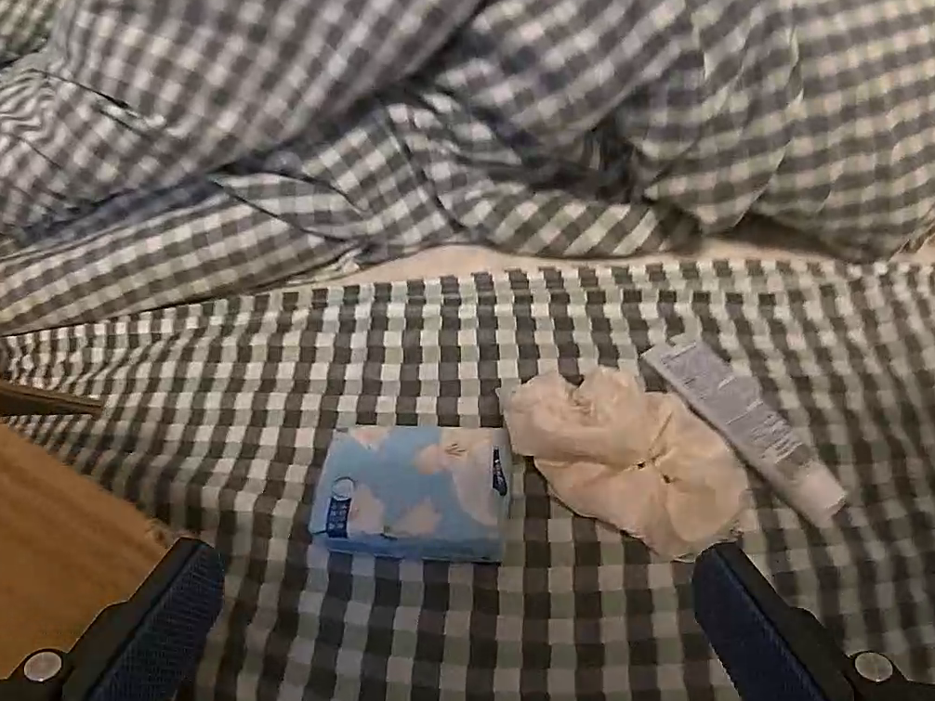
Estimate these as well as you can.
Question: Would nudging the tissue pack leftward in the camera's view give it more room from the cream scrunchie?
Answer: Yes

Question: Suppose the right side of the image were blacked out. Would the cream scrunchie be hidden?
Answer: Yes

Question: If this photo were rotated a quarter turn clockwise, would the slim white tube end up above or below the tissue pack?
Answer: Below

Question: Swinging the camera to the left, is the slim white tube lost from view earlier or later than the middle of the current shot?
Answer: Earlier

